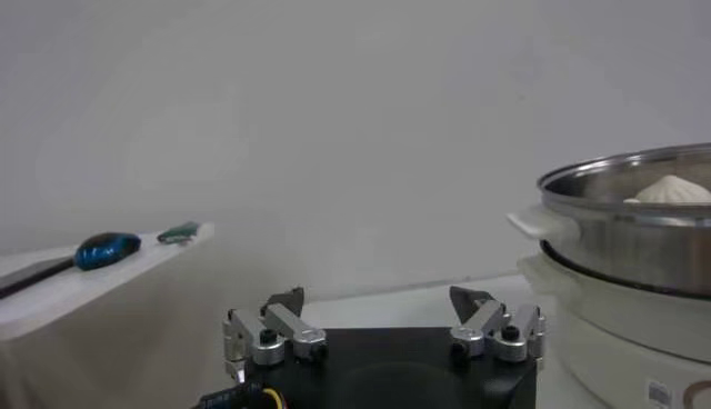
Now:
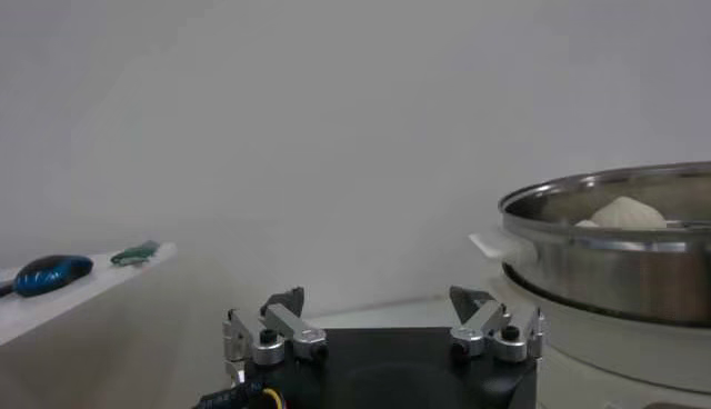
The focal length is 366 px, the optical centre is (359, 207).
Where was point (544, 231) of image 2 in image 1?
[587, 209]
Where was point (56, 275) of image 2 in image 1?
[110, 250]
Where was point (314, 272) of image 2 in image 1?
[347, 253]
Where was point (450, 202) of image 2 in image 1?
[483, 184]
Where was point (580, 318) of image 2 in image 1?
[624, 295]
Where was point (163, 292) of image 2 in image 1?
[202, 271]
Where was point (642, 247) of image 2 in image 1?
[692, 222]
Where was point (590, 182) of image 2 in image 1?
[635, 161]
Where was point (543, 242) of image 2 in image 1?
[586, 220]
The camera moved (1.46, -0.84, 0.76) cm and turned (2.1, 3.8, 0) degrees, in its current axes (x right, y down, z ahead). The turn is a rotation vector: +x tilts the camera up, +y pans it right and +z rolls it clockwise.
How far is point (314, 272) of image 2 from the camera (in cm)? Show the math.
In image 1: (347, 253)
Lens distortion: small
Without the rotation = (347, 253) rotated by (-2.1, -3.8, 0) degrees = (322, 267)
Disparity in x = 322 - 314 = 8 px, too small to triangulate
Depth ~ 71.7 cm
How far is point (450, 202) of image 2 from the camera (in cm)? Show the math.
In image 1: (483, 184)
Lens distortion: small
Without the rotation = (483, 184) rotated by (-2.1, -3.8, 0) degrees = (456, 198)
Disparity in x = 456 - 450 = 6 px, too small to triangulate
Depth ~ 68.1 cm
